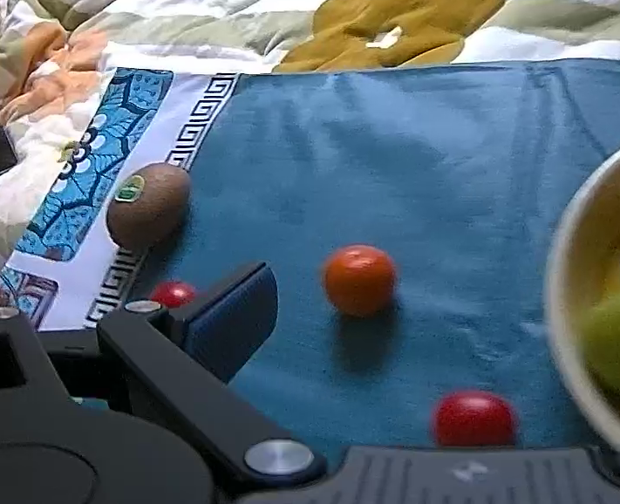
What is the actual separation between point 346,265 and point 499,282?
76mm

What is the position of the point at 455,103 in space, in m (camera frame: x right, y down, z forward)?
(0.091, -0.093, 0.395)

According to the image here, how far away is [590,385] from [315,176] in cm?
22.1

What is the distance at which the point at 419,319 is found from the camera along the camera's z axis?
32.3 centimetres

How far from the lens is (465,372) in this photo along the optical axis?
0.976ft

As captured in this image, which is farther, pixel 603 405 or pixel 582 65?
pixel 582 65

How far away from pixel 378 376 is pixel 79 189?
29.0cm

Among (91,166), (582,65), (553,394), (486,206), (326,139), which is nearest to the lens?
(553,394)

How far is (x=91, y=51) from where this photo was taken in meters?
1.033

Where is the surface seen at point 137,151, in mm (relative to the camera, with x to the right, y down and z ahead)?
(-134, -71, 485)

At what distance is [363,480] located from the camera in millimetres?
61

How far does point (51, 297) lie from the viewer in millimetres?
431

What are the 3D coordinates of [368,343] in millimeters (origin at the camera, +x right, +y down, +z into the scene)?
(28, 47, 327)

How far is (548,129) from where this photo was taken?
0.357 m

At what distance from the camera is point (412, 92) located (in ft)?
1.362

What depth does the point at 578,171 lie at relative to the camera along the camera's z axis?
0.332 m

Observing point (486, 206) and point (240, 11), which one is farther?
point (240, 11)

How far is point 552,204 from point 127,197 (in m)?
0.254

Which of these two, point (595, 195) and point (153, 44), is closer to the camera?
point (595, 195)

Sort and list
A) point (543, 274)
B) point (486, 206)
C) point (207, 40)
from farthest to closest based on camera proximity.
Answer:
point (207, 40), point (486, 206), point (543, 274)

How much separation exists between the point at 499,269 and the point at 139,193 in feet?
0.727

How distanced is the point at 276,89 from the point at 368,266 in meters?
0.202

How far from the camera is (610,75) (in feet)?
1.179
